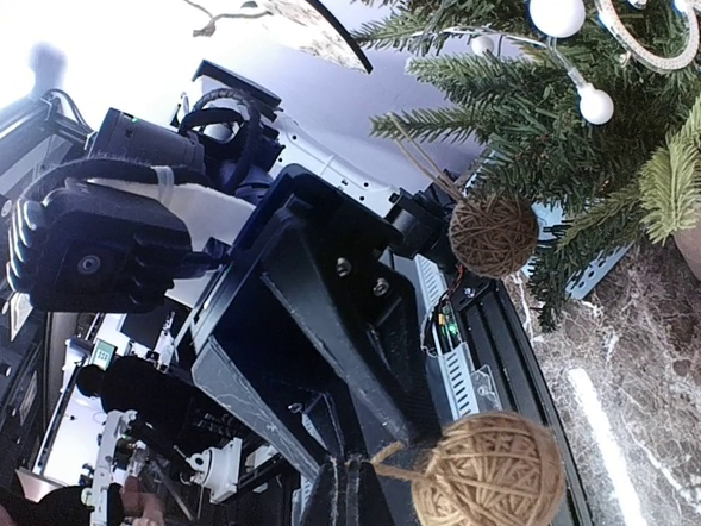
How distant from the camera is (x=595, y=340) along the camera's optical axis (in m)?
0.350

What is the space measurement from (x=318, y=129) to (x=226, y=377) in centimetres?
61.5

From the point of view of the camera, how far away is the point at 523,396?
396mm

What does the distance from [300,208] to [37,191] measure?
0.093 meters

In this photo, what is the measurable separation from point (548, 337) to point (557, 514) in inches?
7.43

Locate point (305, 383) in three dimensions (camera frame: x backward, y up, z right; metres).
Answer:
(-0.160, -0.049, -0.018)

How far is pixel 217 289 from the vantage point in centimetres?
15.6

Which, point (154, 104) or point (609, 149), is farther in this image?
point (154, 104)

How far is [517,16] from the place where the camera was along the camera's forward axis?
0.478 feet

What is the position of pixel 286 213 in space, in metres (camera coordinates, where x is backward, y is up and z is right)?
(-0.139, 0.017, -0.022)

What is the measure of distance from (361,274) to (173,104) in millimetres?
639

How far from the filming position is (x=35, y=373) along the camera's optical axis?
391.7cm

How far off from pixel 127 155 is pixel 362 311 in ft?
0.439

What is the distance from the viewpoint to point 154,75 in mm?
593

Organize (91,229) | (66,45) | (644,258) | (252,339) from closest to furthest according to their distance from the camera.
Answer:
(91,229), (252,339), (644,258), (66,45)

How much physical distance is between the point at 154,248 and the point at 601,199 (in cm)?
17.5

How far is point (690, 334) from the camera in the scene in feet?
0.864

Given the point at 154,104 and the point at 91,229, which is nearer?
the point at 91,229

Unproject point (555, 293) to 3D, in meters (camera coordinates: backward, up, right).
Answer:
(-0.207, -0.016, 0.114)

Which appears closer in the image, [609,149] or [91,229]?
[91,229]

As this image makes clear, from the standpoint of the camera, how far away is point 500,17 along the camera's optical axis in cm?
14.6

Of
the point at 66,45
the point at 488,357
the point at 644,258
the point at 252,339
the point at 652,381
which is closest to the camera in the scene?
the point at 252,339

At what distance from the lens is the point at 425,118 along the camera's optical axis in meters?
0.215
